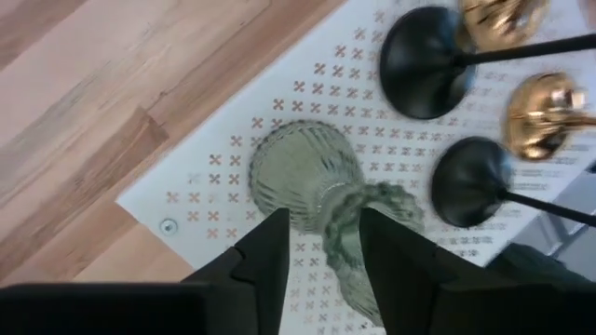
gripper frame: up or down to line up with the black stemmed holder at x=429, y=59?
up
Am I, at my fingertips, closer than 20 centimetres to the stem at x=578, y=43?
yes
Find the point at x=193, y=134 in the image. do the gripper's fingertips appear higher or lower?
lower
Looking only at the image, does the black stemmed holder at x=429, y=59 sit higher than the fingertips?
yes
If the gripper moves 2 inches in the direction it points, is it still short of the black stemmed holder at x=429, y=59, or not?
yes
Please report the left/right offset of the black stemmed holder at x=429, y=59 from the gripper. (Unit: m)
0.07 metres to the right
